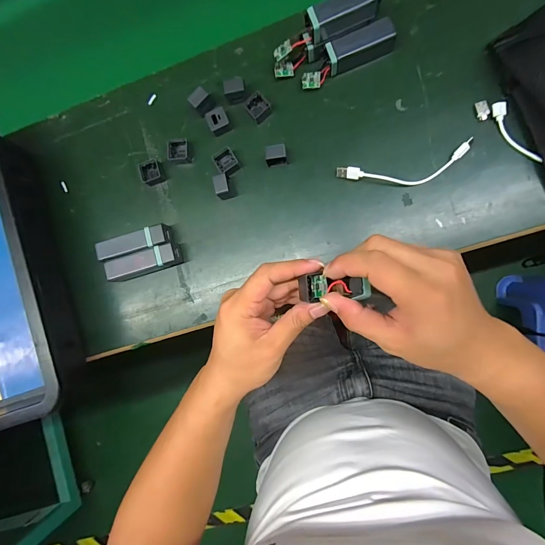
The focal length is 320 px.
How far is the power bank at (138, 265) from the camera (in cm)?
39.6
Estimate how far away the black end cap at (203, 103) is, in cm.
39.5
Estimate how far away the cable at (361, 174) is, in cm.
36.0
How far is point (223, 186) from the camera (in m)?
0.380
